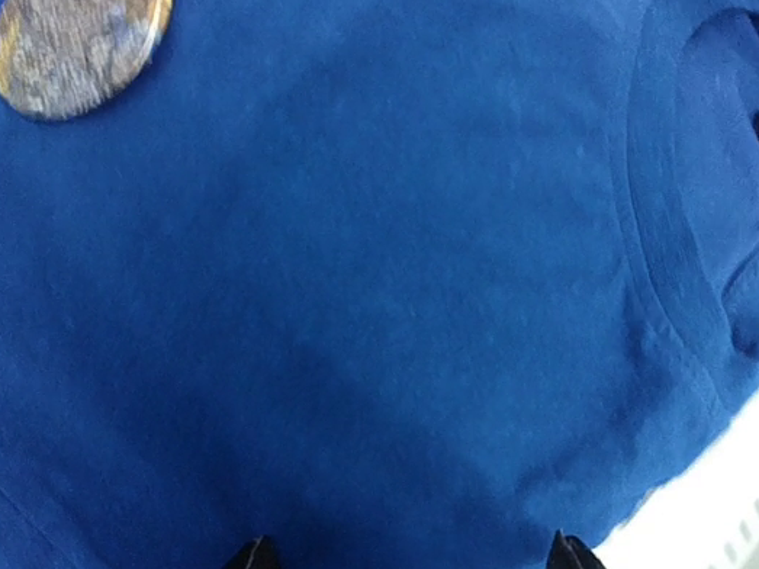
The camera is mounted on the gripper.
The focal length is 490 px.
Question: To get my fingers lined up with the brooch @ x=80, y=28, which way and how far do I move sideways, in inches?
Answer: Left by 2.6 inches.

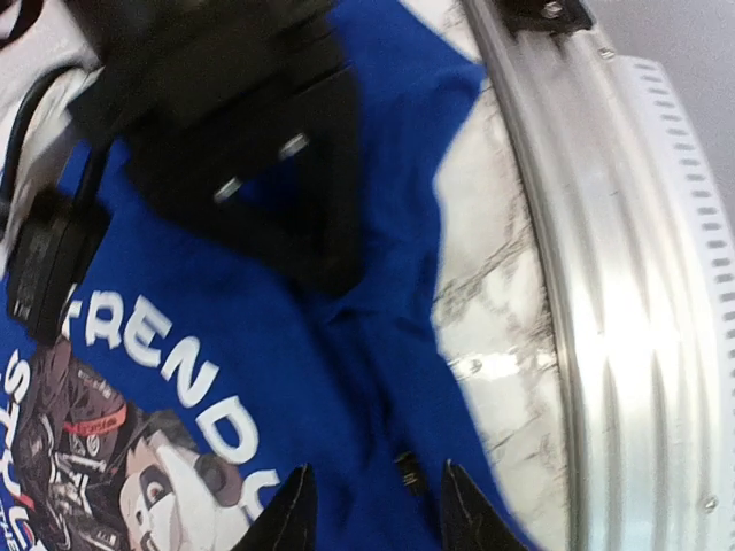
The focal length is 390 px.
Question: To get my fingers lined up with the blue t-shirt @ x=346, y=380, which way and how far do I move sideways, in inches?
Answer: Left by 0.5 inches.

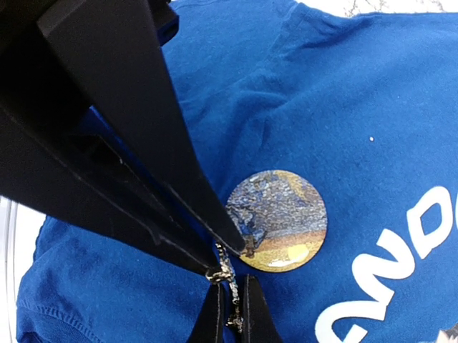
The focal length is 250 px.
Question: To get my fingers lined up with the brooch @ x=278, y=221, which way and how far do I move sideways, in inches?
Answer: Right by 0.8 inches.

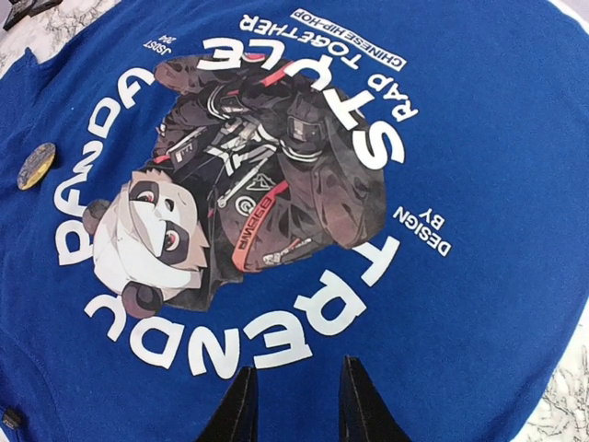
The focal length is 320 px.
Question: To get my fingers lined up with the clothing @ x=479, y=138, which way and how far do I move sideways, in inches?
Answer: Right by 4.6 inches.

